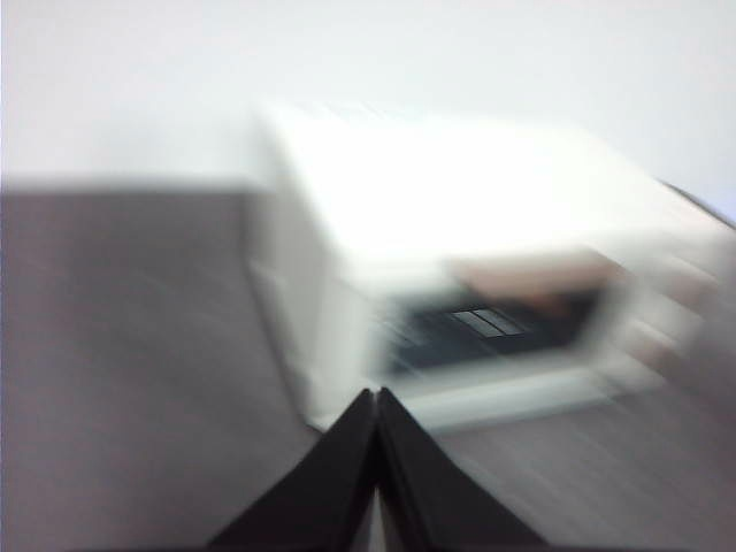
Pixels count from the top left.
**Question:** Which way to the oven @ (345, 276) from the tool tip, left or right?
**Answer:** left

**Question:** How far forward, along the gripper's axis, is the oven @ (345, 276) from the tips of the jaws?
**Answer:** 20.3 cm

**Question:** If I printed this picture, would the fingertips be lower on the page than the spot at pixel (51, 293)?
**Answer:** yes

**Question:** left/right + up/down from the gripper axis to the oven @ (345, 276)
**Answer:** 2.1 cm to the left, then 4.4 cm down

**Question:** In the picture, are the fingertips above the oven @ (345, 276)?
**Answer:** no

